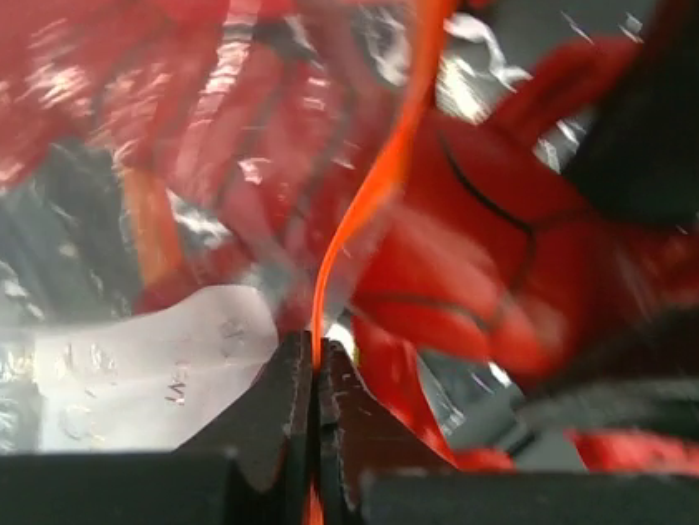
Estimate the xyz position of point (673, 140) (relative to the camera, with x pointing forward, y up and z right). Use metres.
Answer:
(0.138, 0.026, 0.068)

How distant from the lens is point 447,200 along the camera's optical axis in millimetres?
134

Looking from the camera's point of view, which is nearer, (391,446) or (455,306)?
(391,446)

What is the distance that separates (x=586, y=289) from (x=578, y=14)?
11.18 inches

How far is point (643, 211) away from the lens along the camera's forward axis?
0.522 ft

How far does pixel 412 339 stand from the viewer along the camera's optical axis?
14.5 centimetres

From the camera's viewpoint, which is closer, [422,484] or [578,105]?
[422,484]

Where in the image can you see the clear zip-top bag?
[43, 195]

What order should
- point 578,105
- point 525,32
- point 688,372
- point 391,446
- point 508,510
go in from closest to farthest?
1. point 508,510
2. point 391,446
3. point 688,372
4. point 578,105
5. point 525,32

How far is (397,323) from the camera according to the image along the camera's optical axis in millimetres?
144

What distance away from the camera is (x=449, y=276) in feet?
0.443

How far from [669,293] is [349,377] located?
8.2 cm

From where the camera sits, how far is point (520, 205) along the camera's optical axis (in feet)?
0.456

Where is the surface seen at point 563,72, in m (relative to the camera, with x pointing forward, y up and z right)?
(0.150, 0.044, 0.049)

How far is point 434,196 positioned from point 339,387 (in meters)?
0.046

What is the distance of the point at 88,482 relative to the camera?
0.109 ft

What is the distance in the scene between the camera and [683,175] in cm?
14.8
